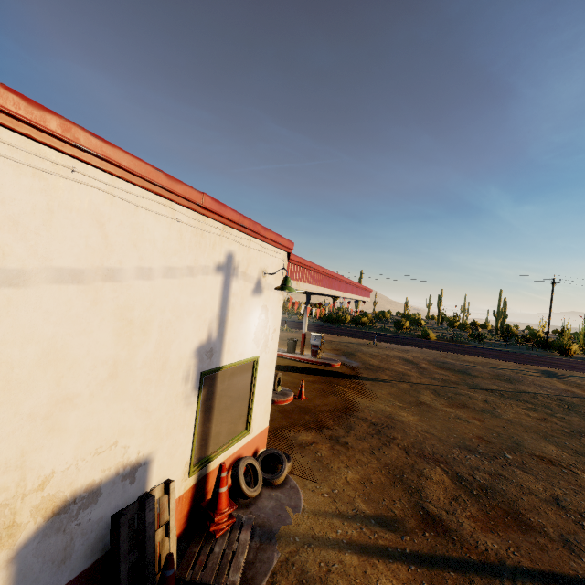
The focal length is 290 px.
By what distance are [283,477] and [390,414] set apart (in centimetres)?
590

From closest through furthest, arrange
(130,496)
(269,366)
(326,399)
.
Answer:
(130,496) < (269,366) < (326,399)

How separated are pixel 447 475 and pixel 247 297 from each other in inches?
252

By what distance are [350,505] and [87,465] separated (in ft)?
15.5

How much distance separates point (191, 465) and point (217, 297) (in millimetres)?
2535

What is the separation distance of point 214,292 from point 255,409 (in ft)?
9.70

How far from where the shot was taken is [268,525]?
4.86 meters

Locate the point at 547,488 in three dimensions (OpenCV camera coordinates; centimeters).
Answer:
(589, 454, 677)

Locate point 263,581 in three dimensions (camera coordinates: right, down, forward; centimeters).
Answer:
(-38, 386, 390)

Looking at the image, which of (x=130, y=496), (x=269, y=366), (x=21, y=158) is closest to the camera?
(x=21, y=158)

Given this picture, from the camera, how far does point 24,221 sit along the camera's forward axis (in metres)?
2.27

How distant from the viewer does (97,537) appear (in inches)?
123

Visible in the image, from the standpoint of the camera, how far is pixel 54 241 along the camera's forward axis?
97.1 inches

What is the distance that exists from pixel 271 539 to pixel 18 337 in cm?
457

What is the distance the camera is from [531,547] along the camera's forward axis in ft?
16.6

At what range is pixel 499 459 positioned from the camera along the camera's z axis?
8.00 m

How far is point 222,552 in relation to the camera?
4184mm

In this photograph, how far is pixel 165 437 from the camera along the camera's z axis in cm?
387

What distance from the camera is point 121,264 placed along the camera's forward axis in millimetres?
3037

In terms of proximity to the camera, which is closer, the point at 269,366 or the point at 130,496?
the point at 130,496

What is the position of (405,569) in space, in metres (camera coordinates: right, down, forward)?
(1.68, 4.11, 4.34)

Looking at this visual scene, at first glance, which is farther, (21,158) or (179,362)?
(179,362)

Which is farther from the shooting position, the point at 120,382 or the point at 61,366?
the point at 120,382
